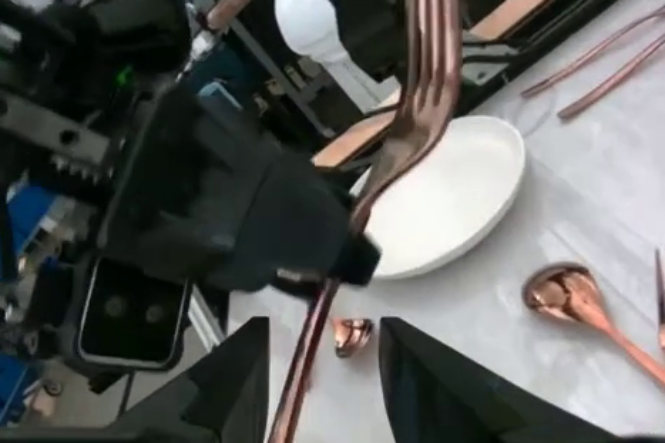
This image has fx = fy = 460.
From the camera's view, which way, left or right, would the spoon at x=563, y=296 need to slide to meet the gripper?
Left
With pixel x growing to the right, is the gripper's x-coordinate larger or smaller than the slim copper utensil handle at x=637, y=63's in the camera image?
Smaller
